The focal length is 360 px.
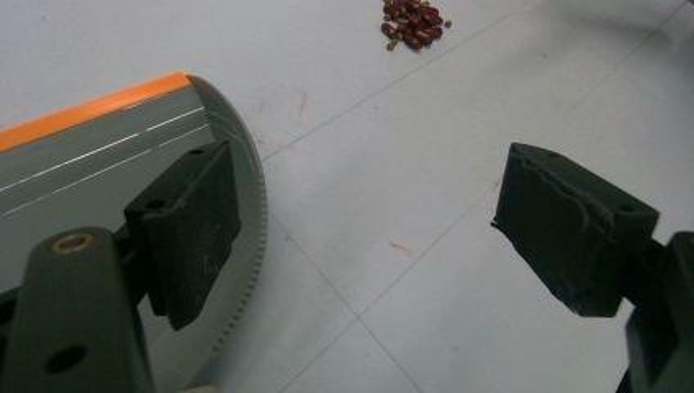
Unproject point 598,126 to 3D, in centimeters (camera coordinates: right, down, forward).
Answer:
(18.2, -5.1, 25.5)

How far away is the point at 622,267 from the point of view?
0.073 m

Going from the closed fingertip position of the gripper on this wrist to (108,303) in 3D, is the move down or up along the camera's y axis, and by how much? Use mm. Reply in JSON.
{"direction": "down", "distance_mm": 21}

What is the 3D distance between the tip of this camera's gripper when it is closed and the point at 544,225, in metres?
0.050

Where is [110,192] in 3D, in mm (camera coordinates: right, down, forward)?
(-110, -2, 165)

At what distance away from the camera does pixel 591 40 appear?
308 millimetres

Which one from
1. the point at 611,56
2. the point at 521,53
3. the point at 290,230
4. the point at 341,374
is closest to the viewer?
the point at 341,374

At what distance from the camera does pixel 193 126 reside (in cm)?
18.9

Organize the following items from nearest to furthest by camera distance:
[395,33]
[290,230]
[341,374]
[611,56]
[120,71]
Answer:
[341,374] → [290,230] → [120,71] → [395,33] → [611,56]

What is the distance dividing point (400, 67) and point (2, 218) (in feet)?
0.741

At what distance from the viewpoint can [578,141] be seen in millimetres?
244

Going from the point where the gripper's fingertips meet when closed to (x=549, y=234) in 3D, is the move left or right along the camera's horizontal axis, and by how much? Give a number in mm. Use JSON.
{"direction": "right", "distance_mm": 44}

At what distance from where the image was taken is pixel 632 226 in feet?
0.230

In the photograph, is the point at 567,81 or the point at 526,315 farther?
the point at 567,81

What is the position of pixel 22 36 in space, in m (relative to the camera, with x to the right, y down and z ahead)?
(-0.177, -0.087, 0.193)

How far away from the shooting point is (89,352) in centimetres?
4.7

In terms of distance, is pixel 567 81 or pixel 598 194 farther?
pixel 567 81

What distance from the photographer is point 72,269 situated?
2.38 inches

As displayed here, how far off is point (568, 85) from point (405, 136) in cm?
15.3

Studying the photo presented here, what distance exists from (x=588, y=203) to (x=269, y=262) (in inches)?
5.11

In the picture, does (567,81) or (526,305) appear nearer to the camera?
(526,305)

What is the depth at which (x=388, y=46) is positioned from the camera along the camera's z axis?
24.7cm

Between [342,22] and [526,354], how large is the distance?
9.19 inches

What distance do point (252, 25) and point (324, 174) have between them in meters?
0.119

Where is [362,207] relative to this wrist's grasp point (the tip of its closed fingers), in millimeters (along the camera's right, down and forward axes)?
(3, 10, 81)

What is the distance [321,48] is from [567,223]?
0.198 meters

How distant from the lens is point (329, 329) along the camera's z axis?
0.157 m
